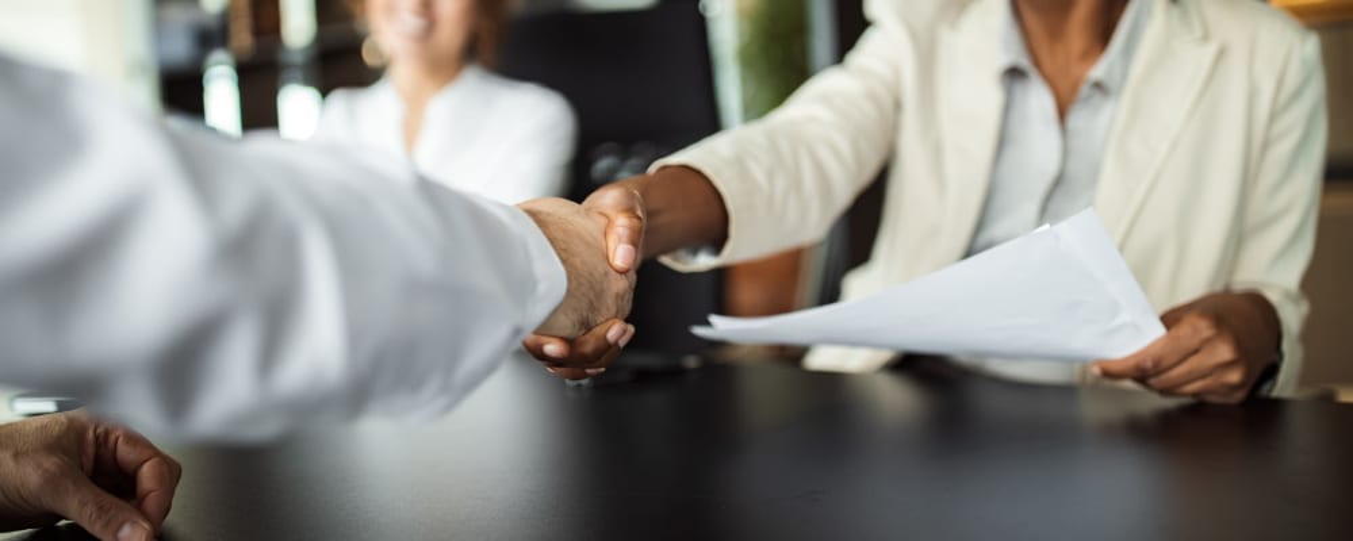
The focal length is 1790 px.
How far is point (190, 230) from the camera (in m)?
0.988
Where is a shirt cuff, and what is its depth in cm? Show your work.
Position in the image: (540, 272)
Endpoints: (524, 211), (548, 317)
Size in pixels = sqrt((548 - 524)**2 + (317 - 211)**2) = 109 px
Real size ~ 7.5 cm
Depth = focal length * real size / size in pixels = 1790 * 7.5 / 109 = 123.2 cm
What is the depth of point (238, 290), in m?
1.006
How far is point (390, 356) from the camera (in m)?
1.082
